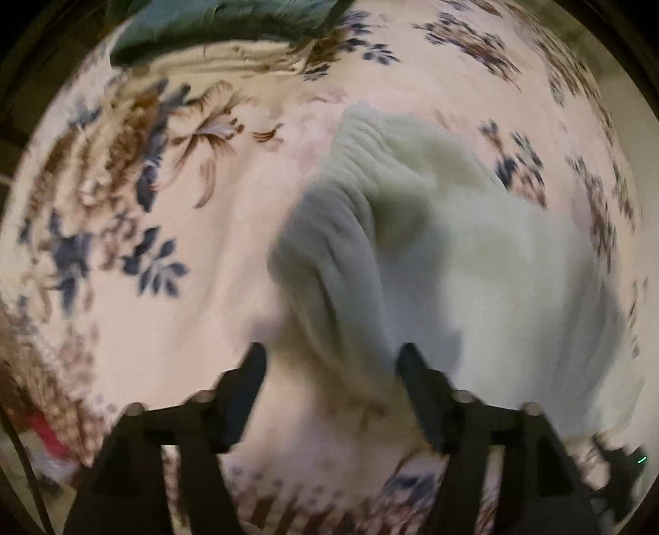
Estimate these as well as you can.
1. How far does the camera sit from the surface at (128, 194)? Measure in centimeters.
17
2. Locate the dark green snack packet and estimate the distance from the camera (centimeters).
not in frame
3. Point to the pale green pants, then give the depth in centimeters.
(474, 267), 18 centimeters
